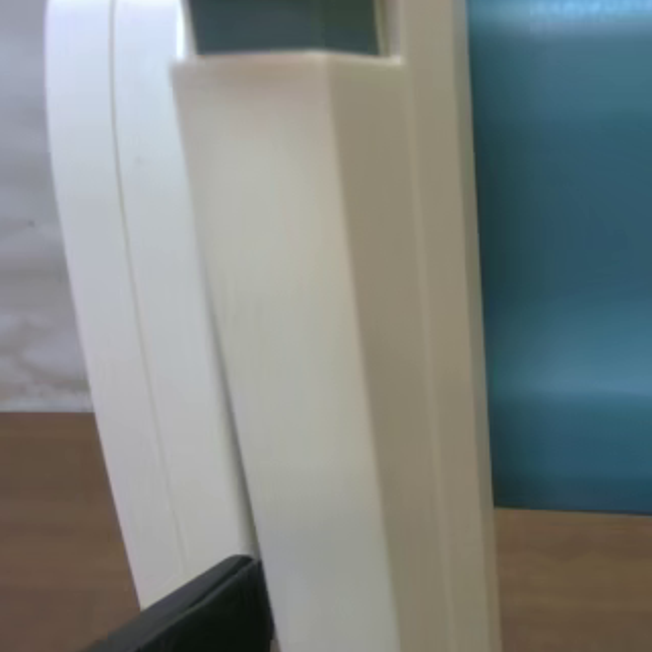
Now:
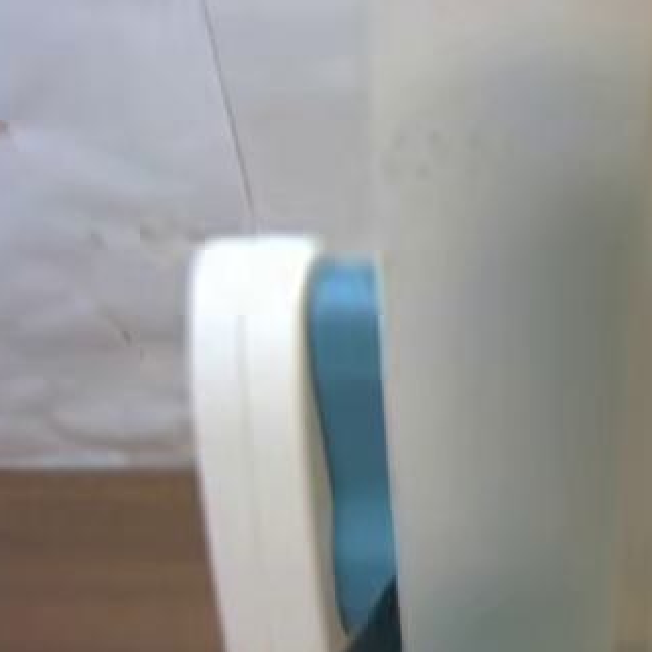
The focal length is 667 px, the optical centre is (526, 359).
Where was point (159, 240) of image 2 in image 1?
hidden
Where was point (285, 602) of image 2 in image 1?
[177, 444]
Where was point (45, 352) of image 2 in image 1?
[11, 284]
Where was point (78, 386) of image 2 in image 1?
[47, 322]
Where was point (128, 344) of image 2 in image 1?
hidden
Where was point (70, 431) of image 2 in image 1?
[40, 371]
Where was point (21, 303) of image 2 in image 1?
out of view
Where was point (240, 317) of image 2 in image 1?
[105, 53]
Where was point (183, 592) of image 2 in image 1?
hidden
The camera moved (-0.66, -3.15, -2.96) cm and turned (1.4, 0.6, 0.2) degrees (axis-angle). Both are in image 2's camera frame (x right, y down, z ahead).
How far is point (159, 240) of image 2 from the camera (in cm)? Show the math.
In image 1: hidden, so can't triangulate
Depth ≈ 40.3 cm
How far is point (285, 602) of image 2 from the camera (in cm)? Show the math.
In image 1: (177, 444)
Lens distortion: small
Corrected for the turn = (177, 444) rotated by (-1.4, -0.6, -0.2) degrees = (167, 462)
Shift in y = 462 − 602 = -140 px
Pixels from centre = 462 − 359 = 103 px
Depth = (focal length × move down − pixels from centre × move ahead) ÷ shift = (667 × (-3.15) − 103 × (-2.96)) ÷ (-140) = (-2101.05 − (-304.88)) ÷ (-140) = -1796.17 ÷ (-140) = 12.8 cm
